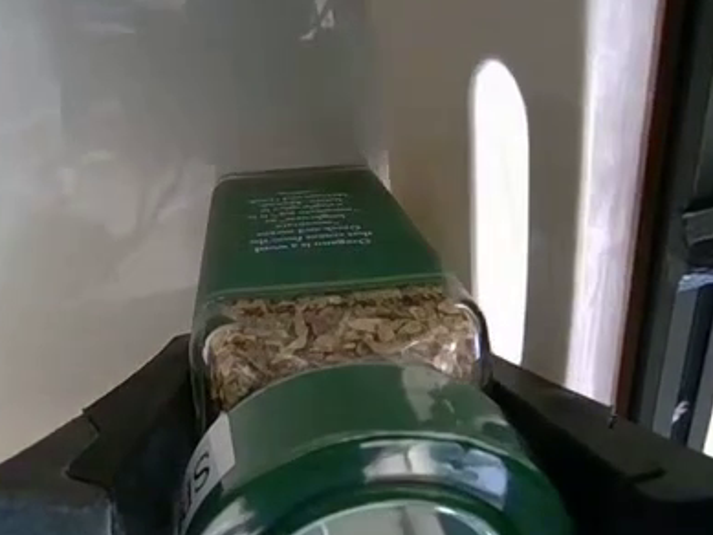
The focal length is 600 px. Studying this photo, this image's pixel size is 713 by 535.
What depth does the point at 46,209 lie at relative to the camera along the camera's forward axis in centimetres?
14.0

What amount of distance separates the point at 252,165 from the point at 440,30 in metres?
0.054

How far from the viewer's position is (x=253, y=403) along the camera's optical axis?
7.0 centimetres

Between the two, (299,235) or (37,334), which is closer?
(299,235)

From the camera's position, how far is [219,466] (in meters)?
0.064

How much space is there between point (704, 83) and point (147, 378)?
0.451 feet

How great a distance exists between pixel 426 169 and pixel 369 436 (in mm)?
101

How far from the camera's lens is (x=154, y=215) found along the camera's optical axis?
0.146 meters

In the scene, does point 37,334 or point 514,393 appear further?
point 37,334

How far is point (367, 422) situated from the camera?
0.064 meters

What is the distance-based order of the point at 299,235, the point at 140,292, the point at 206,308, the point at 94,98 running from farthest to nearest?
the point at 140,292
the point at 94,98
the point at 299,235
the point at 206,308

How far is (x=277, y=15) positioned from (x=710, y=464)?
0.113 m

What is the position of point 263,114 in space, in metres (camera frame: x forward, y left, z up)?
(0.140, 0.023, 0.036)

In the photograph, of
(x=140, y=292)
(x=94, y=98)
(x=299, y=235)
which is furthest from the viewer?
(x=140, y=292)

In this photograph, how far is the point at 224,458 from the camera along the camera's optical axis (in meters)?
0.065

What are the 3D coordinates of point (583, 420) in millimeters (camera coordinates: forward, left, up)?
(79, -28, -19)

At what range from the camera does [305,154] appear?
0.480ft

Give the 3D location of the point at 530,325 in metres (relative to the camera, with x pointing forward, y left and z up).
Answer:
(0.181, -0.049, -0.017)

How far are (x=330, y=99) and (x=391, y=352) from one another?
0.078 metres

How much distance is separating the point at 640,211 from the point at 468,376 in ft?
0.350

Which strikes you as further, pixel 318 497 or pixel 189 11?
pixel 189 11

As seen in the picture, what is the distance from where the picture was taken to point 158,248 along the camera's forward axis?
150 mm

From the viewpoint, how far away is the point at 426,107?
0.146m
